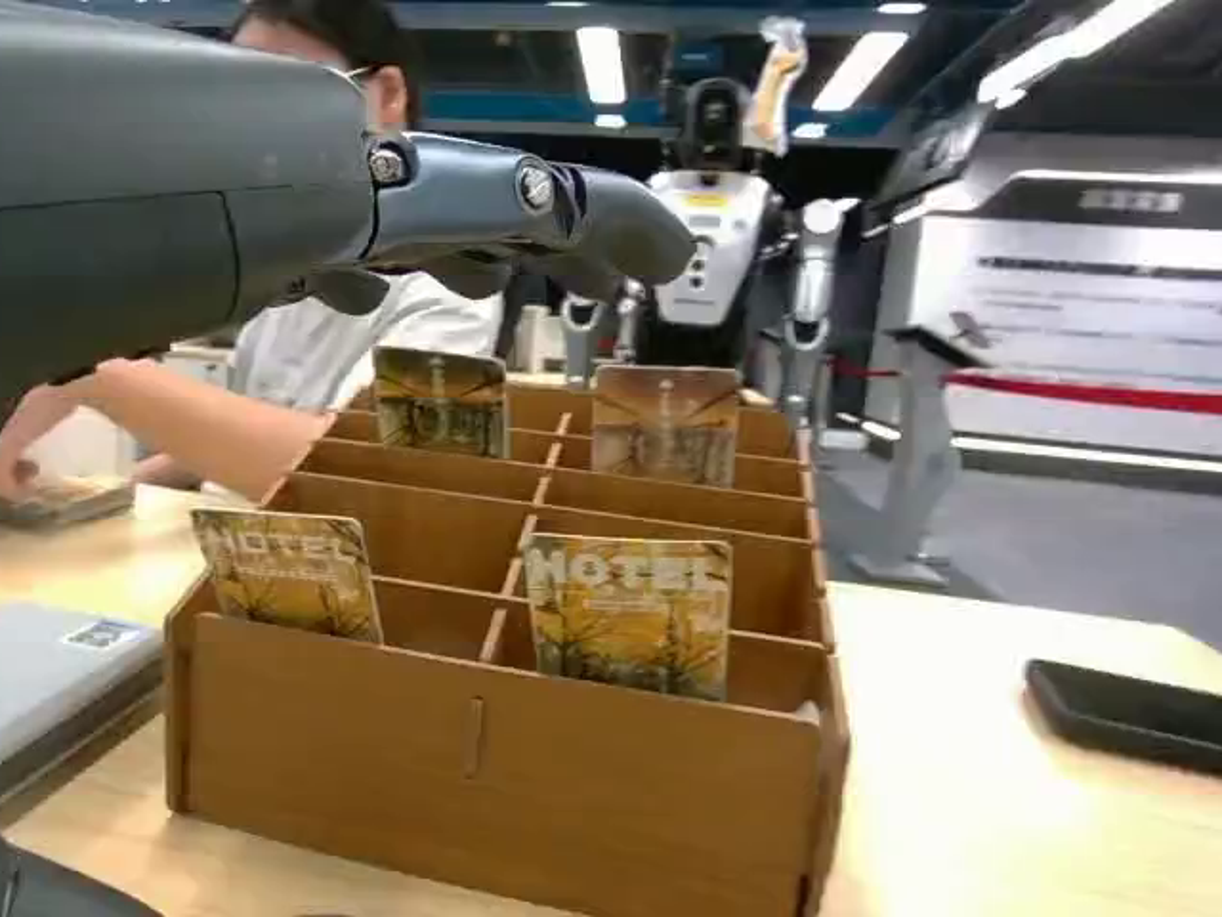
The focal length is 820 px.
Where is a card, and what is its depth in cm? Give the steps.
Pixel: (625, 593)
Edges: (532, 611), (728, 621)
Span in pixels = sqrt((728 - 532)**2 + (621 - 611)**2) = 196 px
Real span ~ 5.2 cm
Depth = focal length * real span / span in pixels = 820 * 5.2 / 196 = 21.8 cm
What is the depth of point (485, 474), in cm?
31.7
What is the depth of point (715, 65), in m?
2.92
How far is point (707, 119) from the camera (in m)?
1.75
